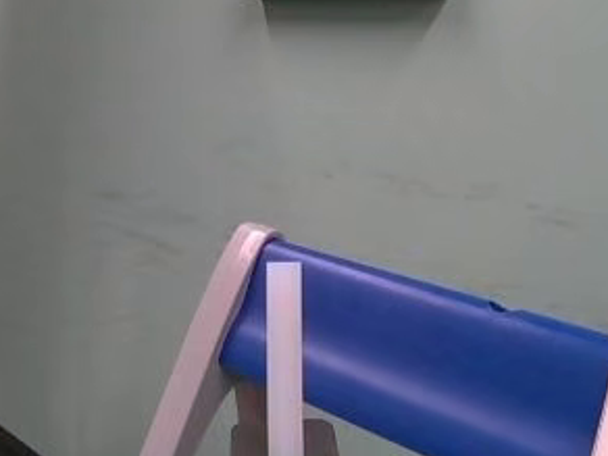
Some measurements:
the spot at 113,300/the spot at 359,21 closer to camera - the spot at 359,21
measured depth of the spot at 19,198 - 1.312 m
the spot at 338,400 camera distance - 0.375 m
